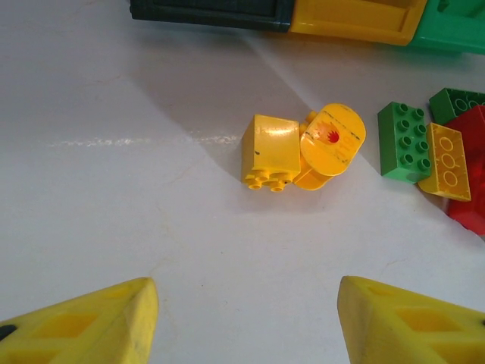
> If a reach ended at the green brick at (x=405, y=142) instead of the yellow square brick at (x=270, y=149), which way must the arm go to fix it, right or left?
(A) right
(B) left
(B) left
> From the camera's spot, on which side of the yellow square brick at (x=270, y=149) should I tell someone to look for the green brick at (x=405, y=142), left or right?
(A) left
(B) right
(B) right
> Suppose the photo fades out column by column, beginning on the left. Is the flat yellow plate at (x=447, y=161) gone before the middle of the picture?
(A) yes
(B) no
(B) no
